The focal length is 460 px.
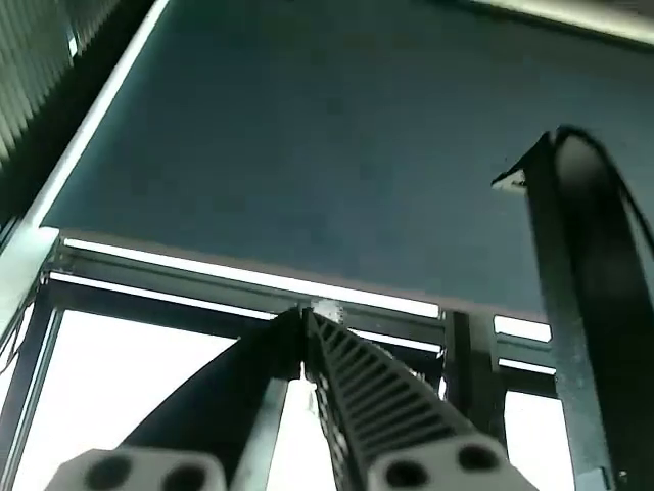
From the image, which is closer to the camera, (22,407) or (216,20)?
(22,407)

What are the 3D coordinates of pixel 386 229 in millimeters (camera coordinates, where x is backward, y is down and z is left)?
(-724, -24, -96)

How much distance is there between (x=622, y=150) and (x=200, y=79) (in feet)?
2.562

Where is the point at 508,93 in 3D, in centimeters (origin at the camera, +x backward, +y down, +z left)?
(-88.1, -28.7, -34.8)

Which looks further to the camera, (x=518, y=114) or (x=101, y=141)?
(x=518, y=114)

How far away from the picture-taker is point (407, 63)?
2.869ft

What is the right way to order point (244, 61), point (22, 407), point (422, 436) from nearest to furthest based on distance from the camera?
1. point (422, 436)
2. point (22, 407)
3. point (244, 61)

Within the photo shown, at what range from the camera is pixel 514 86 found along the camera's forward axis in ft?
2.928

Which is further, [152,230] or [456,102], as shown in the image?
[456,102]

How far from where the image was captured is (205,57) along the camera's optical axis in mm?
810

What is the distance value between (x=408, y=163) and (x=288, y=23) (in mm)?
360

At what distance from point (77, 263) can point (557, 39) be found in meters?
1.027

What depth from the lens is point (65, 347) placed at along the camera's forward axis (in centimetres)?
72.7

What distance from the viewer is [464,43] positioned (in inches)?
36.20

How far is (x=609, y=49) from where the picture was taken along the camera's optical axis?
98.1 centimetres

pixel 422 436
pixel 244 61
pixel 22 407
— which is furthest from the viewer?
pixel 244 61

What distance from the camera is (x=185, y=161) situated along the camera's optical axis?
72.3 centimetres

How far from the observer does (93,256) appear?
767mm

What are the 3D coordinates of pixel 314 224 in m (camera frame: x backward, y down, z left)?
(-0.710, -0.031, 0.017)

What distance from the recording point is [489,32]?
3.098ft

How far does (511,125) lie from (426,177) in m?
0.214

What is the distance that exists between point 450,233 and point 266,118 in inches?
14.14

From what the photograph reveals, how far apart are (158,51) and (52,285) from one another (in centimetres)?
42.9
